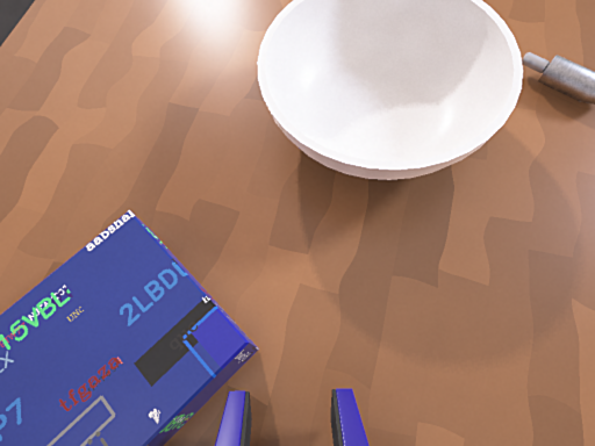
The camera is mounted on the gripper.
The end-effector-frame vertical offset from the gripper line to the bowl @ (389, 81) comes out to 3.1 inches up.
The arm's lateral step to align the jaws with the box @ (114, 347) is 2.2 inches to the left.
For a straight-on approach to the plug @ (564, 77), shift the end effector 4.7 inches to the right and 3.3 inches up.
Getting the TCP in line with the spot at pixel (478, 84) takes 3.1 inches to the right and 3.2 inches up.
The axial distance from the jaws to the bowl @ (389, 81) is 4.2 inches.
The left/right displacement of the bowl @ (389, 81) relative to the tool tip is 1.9 inches to the right.
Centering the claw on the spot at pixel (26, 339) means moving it 3.3 inches to the left and 0.6 inches up.
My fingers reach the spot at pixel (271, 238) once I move 0.3 inches to the left, 1.1 inches up and 2.2 inches forward.
